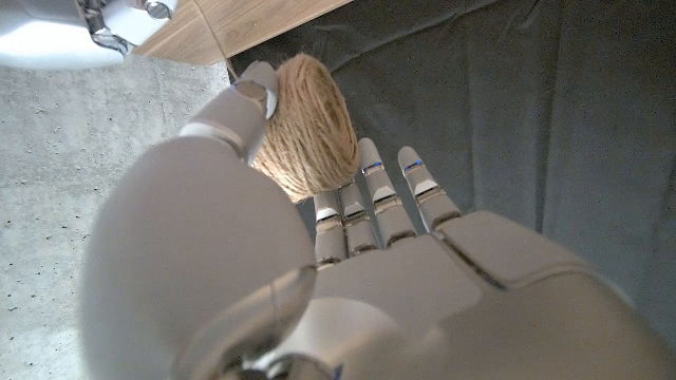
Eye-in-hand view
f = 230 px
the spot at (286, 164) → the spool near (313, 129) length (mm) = 21
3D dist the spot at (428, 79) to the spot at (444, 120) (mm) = 70
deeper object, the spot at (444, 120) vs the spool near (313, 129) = spot at (444, 120)
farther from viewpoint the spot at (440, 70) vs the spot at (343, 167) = spot at (440, 70)
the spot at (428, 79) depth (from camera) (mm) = 400
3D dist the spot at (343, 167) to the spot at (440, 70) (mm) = 359
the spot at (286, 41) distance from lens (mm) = 582
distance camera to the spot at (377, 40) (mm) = 440
